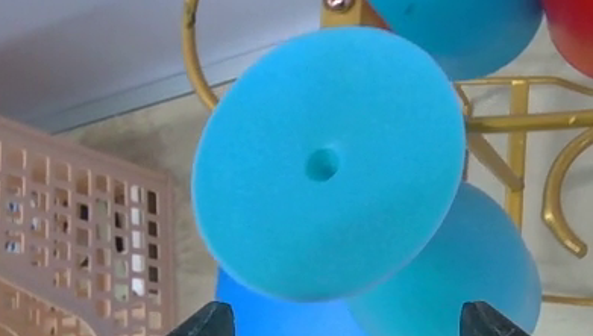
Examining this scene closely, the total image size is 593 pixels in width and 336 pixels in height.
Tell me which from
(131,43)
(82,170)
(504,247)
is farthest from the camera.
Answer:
(131,43)

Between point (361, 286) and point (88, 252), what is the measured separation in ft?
1.362

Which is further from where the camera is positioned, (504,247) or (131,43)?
(131,43)

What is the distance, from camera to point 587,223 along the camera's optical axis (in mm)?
448

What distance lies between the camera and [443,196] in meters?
0.150

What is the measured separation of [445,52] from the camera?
29.1 centimetres

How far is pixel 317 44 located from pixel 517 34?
0.145m

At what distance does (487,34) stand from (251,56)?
35.8cm

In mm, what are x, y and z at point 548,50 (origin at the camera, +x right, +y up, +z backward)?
(189, 88, -492)

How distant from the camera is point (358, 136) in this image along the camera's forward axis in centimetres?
16.7

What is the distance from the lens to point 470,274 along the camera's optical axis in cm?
22.9

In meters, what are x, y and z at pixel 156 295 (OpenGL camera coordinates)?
(-0.122, -0.114, -0.585)

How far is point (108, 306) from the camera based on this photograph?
532mm

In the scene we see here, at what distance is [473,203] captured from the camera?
239 millimetres

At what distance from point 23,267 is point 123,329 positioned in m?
0.106

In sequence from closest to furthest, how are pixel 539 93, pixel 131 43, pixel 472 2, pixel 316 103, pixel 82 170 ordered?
pixel 316 103, pixel 472 2, pixel 539 93, pixel 82 170, pixel 131 43

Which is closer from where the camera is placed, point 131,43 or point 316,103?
point 316,103

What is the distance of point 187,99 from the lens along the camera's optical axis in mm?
650

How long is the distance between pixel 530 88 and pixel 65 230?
36.7 centimetres

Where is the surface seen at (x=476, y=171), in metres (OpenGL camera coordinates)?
(0.138, -0.003, -0.496)

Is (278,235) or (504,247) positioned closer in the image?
(278,235)

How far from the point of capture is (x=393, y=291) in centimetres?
22.7

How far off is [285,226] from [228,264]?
1.8 cm
